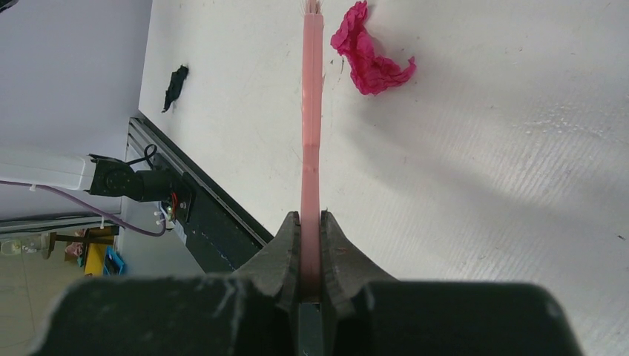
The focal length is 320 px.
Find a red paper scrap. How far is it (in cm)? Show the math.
Pixel: (378, 74)
Opposite edges: (341, 21), (396, 86)
Size in pixels = √((396 - 341)² + (86 - 21)²) = 85 px
Real size ≈ 8.5 cm
Depth = focal length · real size / size in pixels = 320 · 8.5 / 85 = 32.0 cm
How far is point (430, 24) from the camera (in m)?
0.276
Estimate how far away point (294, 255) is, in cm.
10.0
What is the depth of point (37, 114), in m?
0.717
